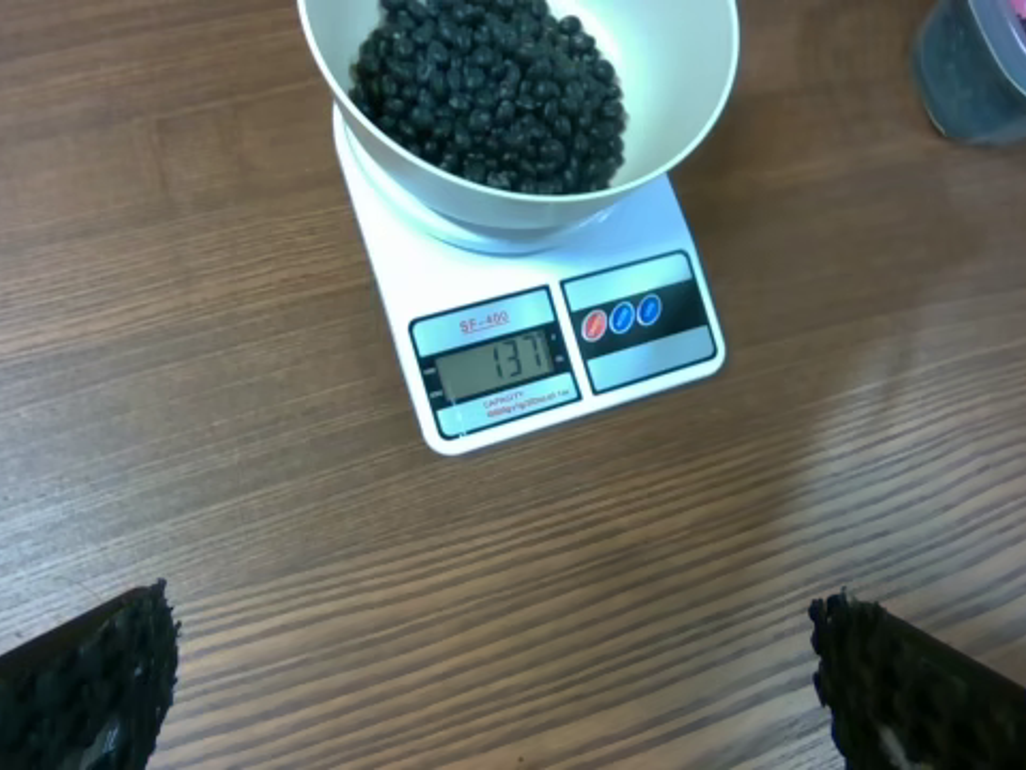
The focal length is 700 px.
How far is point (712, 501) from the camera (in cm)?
33.8
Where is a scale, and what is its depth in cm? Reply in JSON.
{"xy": [556, 328], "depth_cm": 31.9}
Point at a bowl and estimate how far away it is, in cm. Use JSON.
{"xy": [670, 41], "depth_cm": 30.5}
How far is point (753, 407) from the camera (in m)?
0.35
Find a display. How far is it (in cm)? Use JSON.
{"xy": [514, 360], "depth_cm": 31.4}
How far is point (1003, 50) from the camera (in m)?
0.34
